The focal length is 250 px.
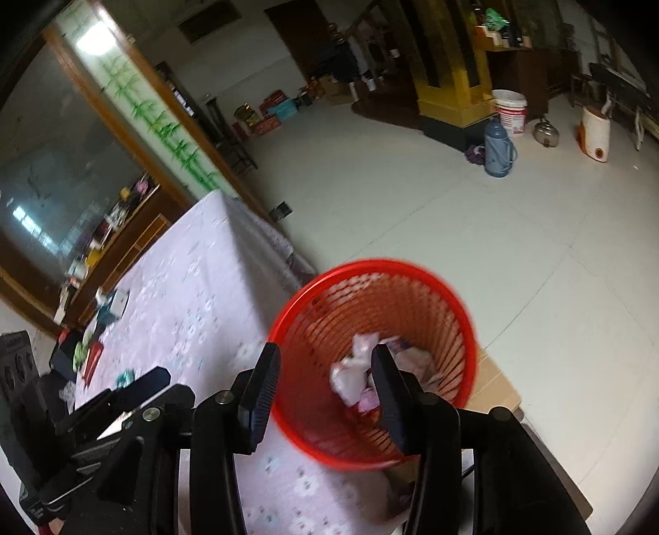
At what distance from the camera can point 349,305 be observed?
313mm

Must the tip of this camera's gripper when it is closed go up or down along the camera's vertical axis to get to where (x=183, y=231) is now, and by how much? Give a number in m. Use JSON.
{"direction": "up", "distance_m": 0.191}

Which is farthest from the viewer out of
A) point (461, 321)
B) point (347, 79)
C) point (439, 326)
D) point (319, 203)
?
point (347, 79)

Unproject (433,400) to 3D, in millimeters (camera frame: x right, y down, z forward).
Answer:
(36, 39, 72)

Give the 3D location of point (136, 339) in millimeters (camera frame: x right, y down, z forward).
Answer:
(-447, 132, 466)

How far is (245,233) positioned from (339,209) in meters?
1.13

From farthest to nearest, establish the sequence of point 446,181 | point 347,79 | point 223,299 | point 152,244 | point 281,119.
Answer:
point 281,119, point 347,79, point 446,181, point 152,244, point 223,299

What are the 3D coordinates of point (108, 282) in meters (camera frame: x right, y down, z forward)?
(-1.170, -0.011, 0.997)

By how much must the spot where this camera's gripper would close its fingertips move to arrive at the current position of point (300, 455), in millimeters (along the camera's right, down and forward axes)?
(-25, 132, 78)

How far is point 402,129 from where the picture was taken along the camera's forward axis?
1.92 metres

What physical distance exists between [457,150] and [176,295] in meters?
1.93

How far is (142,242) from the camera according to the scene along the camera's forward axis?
1014 millimetres

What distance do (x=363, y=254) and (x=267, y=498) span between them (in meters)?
1.23

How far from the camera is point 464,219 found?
1.18 meters

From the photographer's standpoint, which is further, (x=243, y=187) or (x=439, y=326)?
(x=243, y=187)

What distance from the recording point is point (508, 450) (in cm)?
4.6

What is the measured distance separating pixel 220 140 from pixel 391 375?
384.9 centimetres

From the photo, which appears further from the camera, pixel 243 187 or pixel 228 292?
pixel 243 187

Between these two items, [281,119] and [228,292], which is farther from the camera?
[281,119]

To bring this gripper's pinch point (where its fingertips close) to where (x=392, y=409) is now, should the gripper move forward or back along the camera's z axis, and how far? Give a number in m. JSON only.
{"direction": "back", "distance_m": 0.053}

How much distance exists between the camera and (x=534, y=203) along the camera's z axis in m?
1.01

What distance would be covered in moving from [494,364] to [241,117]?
15.194ft

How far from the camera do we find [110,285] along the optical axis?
101.1cm

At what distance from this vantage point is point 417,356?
31.7cm

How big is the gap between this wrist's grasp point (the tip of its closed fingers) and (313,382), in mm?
197

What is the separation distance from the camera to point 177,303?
0.45m

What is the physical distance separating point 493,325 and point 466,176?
1000 millimetres
